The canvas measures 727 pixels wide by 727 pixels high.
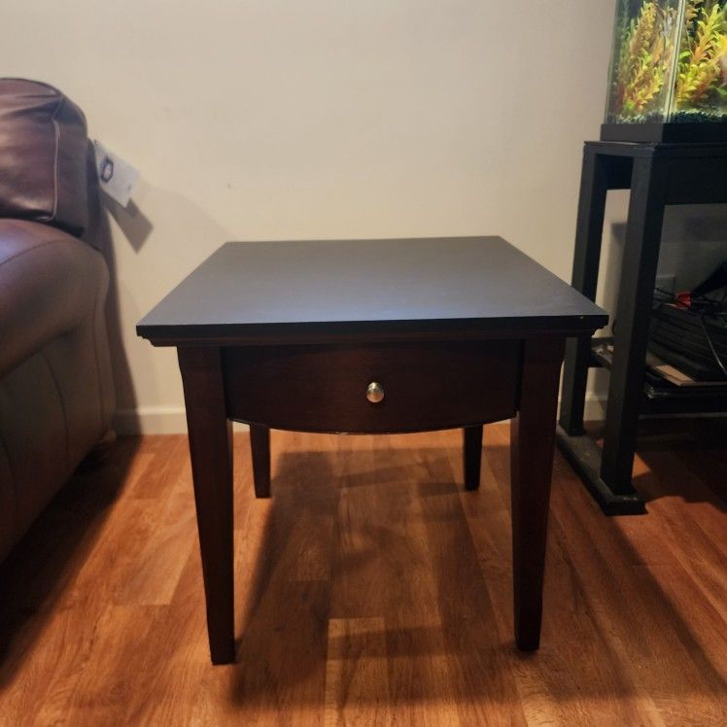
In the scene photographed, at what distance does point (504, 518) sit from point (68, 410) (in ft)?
2.59

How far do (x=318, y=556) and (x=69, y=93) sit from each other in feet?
3.31

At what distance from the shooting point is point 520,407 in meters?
0.74

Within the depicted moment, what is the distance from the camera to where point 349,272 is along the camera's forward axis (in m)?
0.89

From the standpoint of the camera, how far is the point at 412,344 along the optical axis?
0.71m

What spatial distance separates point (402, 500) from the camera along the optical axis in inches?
47.7

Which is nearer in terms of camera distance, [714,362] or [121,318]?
[714,362]

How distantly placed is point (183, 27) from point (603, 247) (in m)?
0.97

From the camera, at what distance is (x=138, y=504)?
1216 mm

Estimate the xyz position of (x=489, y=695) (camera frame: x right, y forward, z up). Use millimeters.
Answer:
(158, 794, -416)

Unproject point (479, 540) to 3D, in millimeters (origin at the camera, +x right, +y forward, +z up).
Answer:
(200, 1088, -305)

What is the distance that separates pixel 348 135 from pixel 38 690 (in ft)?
3.52

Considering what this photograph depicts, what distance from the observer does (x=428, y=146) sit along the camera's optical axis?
1.30 metres

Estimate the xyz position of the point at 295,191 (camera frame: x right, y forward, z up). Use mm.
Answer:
(-141, 1325, 359)

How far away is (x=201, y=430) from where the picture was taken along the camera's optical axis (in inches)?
28.8

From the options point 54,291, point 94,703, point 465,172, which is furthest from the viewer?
point 465,172

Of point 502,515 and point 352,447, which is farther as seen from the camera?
point 352,447

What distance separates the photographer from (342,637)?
0.89 metres

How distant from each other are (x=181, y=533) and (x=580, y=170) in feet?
3.49

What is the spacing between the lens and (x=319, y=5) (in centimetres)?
121

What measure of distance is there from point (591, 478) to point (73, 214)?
1.06 metres

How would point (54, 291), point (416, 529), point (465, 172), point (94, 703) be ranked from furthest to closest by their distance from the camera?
point (465, 172)
point (416, 529)
point (54, 291)
point (94, 703)

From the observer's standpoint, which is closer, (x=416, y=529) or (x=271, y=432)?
(x=416, y=529)
